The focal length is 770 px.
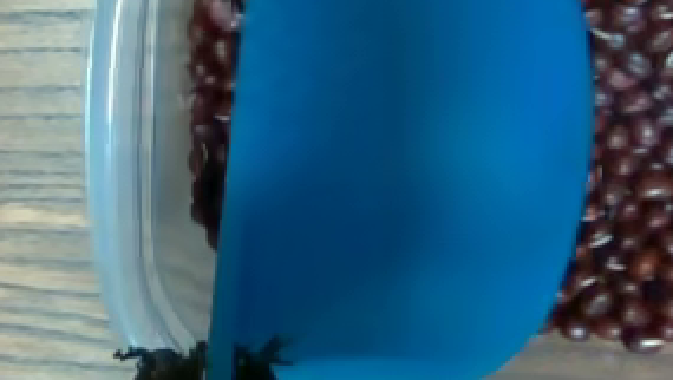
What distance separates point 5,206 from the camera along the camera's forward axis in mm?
197

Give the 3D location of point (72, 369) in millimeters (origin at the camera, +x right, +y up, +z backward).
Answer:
(-74, -50, -212)

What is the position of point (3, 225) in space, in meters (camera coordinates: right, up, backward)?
(-0.090, -0.010, -0.198)

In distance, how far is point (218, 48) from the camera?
15.5 centimetres

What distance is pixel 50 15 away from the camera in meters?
0.184

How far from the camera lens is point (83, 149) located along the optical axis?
0.194 m

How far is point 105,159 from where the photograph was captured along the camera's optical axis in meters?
0.124

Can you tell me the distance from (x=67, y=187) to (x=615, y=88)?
0.134m

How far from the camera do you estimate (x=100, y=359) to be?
212 millimetres

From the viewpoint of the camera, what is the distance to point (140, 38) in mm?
120

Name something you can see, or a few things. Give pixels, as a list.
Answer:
- blue scoop [407, 140]

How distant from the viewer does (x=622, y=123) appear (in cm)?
17.0
